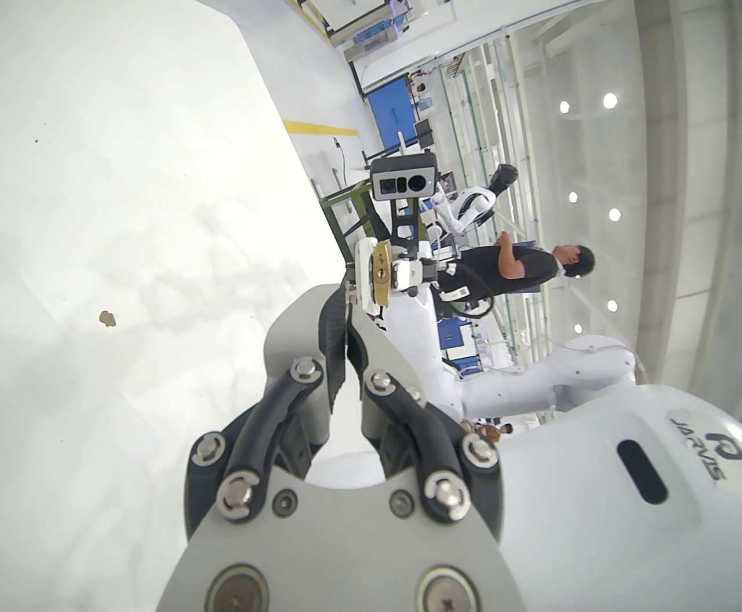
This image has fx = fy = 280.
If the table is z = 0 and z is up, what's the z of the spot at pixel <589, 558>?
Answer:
Its height is 0.334 meters.
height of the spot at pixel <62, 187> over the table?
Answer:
Its height is 0.000 meters.
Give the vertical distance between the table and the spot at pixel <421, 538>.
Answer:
Its height is 0.245 meters.
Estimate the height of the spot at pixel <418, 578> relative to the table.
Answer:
It's 0.244 meters up.
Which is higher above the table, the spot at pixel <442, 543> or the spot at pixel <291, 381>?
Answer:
It's the spot at pixel <442, 543>.
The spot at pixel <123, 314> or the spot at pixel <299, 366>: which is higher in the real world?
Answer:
The spot at pixel <299, 366> is higher.
